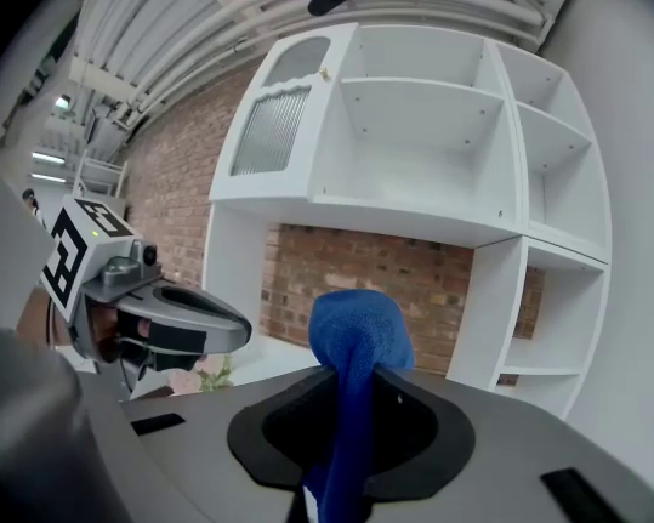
[request] What distance separates the surface at (313, 291) from the camera? Measure in cm. Reply in plain English.
[reply] Around 69 cm.
[request] Work out how far the surface at (351, 384) is from the camera's viewpoint. Measure in cm. Reply in plain English.
[reply] 9 cm from the camera.
[request] Can you tell how far the surface at (242, 256) is from the camera? Measure in cm. Reply in plain English.
[reply] Roughly 57 cm.
[request] What's the depth to the surface at (519, 285)? Measure in cm. Reply in plain English.
[reply] Around 21 cm.
[request] the camera and the surface at (345, 433) less than 3.8 cm apart? Yes or no?
[reply] No
[request] Please estimate how far the surface at (242, 256) lies from the surface at (468, 161). Measure in cm. Reply in plain English.
[reply] Around 78 cm, point to point.
[request] What's the distance from my viewpoint to the surface at (477, 177)? Measure in cm. Reply in plain English.
[reply] It's about 39 cm away.
[request] Checking: how far is the surface at (468, 161) from my camera right now? Measure in cm. Reply in plain English.
[reply] Around 44 cm.
